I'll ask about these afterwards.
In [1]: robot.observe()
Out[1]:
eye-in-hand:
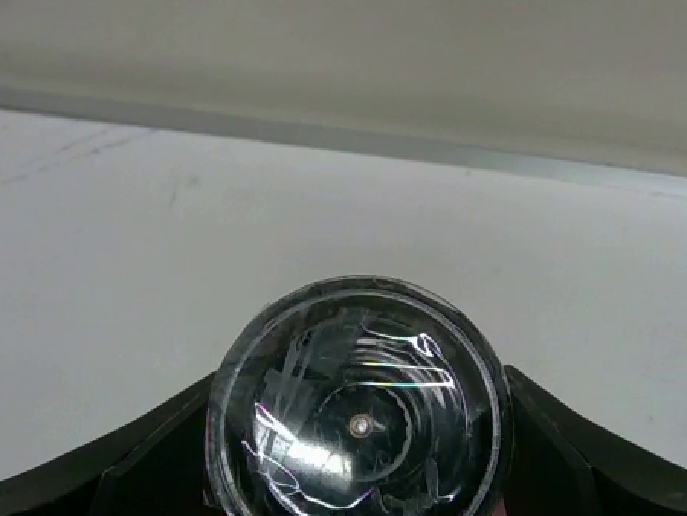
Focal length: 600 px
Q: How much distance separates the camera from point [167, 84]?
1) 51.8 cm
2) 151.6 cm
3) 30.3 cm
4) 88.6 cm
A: 1) 51.8 cm
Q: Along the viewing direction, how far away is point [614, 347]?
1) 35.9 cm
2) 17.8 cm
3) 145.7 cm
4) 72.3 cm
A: 1) 35.9 cm
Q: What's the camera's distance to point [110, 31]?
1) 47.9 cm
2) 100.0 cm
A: 1) 47.9 cm
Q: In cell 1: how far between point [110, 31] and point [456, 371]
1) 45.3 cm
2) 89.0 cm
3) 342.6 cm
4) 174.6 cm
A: 1) 45.3 cm
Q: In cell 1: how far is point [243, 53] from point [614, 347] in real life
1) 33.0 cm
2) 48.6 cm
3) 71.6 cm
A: 1) 33.0 cm
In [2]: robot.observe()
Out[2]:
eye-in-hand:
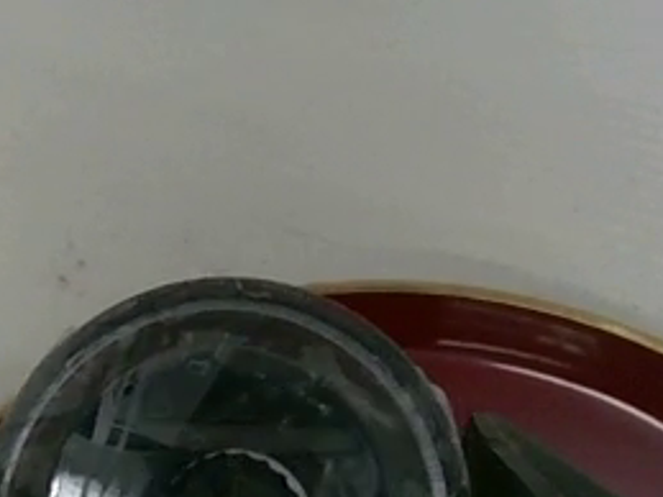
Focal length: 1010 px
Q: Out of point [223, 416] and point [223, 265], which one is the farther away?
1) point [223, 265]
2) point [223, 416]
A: 1) point [223, 265]
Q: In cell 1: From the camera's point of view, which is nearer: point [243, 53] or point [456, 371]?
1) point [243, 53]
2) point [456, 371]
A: 2) point [456, 371]
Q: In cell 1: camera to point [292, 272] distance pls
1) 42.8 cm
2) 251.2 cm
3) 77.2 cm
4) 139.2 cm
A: 1) 42.8 cm
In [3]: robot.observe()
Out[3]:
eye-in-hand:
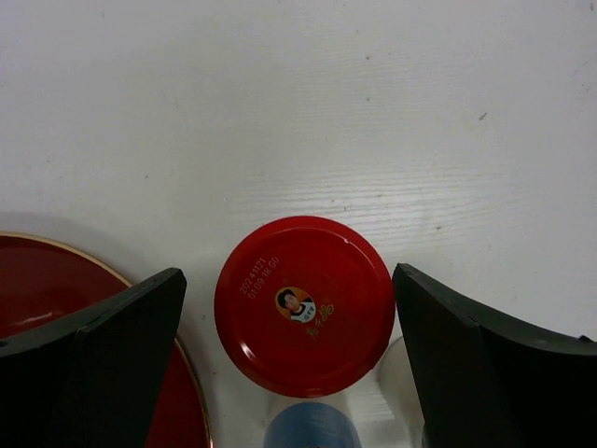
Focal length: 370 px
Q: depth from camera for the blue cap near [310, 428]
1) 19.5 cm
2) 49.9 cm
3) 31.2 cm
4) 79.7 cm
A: 1) 19.5 cm
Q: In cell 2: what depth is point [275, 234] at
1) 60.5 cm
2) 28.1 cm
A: 2) 28.1 cm
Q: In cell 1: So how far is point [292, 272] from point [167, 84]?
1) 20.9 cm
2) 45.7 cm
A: 1) 20.9 cm
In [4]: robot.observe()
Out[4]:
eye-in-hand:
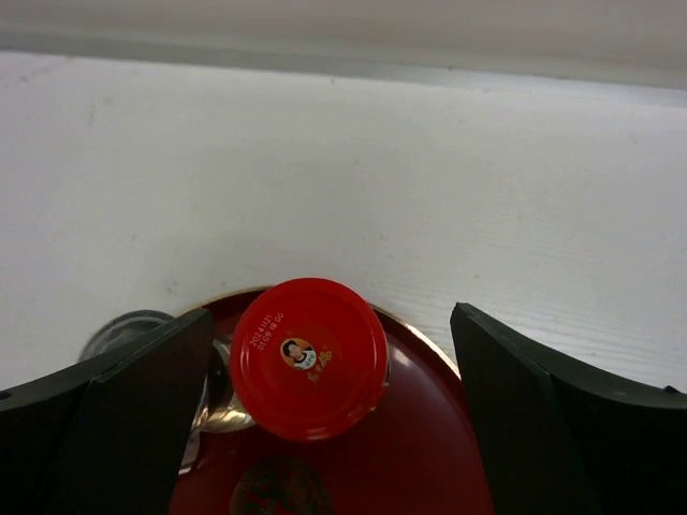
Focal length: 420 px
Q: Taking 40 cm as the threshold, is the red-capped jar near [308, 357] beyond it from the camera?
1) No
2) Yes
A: 1) No
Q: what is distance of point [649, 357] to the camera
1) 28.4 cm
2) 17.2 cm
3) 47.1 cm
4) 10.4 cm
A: 1) 28.4 cm
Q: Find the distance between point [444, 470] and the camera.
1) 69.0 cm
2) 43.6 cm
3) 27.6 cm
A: 3) 27.6 cm
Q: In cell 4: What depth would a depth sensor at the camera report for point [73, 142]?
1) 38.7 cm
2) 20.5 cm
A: 1) 38.7 cm
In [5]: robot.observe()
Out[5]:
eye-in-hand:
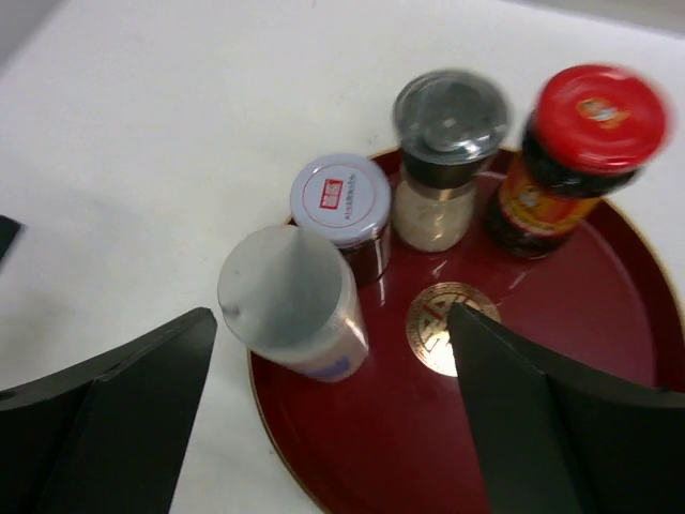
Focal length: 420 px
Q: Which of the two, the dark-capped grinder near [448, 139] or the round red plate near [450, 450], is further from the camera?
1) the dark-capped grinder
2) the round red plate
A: 2) the round red plate
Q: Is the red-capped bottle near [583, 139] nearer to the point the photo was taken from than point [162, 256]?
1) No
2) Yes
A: 2) Yes
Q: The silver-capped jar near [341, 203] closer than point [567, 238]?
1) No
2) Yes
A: 2) Yes
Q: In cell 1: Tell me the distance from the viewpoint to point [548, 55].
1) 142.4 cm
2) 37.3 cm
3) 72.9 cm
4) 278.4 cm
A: 2) 37.3 cm
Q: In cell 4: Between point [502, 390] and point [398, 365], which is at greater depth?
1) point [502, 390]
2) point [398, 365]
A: 2) point [398, 365]
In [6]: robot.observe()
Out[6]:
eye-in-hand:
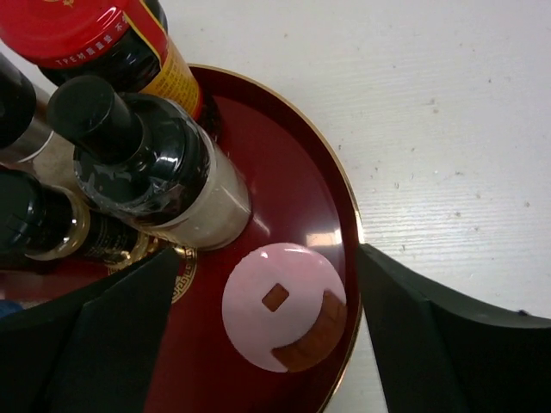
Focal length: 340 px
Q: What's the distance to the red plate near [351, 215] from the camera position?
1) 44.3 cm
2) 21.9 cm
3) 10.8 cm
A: 2) 21.9 cm
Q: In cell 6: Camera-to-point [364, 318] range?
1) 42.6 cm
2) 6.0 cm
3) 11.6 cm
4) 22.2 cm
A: 4) 22.2 cm
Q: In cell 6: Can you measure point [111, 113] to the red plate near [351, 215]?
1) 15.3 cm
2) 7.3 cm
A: 1) 15.3 cm
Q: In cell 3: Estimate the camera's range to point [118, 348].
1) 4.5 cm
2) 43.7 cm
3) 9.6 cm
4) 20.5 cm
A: 3) 9.6 cm
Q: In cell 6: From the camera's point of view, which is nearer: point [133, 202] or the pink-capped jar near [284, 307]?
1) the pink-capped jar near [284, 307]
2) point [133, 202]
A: 2) point [133, 202]
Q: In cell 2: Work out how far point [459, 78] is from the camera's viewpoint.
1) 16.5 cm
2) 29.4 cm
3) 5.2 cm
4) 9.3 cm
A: 2) 29.4 cm
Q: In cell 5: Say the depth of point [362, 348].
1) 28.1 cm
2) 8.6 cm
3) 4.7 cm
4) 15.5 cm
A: 1) 28.1 cm
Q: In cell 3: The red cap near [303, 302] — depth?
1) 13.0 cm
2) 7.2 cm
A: 1) 13.0 cm
